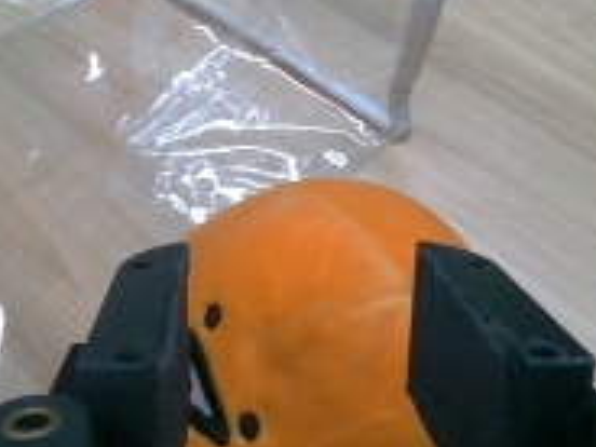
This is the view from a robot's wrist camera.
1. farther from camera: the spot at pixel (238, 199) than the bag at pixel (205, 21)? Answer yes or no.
no
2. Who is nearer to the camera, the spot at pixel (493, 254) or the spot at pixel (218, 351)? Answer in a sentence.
That's the spot at pixel (218, 351).
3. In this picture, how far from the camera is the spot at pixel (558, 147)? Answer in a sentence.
I'd estimate 352 mm.
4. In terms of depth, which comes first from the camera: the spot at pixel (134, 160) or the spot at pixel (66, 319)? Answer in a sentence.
The spot at pixel (66, 319) is nearer the lens.
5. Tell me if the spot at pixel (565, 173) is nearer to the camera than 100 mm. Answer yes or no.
no
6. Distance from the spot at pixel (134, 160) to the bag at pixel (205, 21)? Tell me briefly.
Around 103 mm.
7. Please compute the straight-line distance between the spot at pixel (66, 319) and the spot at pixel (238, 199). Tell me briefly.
Approximately 94 mm.
